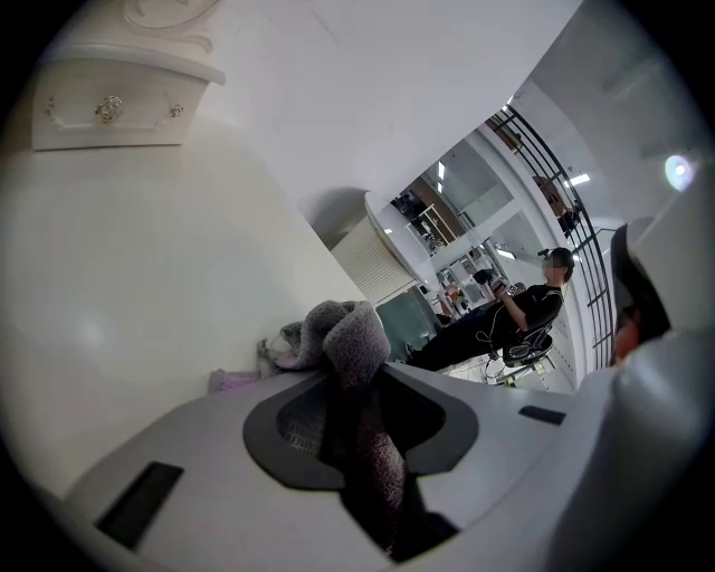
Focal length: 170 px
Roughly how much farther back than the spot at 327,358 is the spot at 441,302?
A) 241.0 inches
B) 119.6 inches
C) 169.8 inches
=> B
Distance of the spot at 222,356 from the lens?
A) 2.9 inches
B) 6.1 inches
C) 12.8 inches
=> A
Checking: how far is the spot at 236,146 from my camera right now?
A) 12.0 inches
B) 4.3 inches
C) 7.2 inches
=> C
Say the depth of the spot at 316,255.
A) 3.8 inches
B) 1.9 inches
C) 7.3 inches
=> C
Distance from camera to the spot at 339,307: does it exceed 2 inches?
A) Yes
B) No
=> A
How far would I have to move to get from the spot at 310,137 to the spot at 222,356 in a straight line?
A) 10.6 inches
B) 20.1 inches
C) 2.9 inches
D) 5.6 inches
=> B
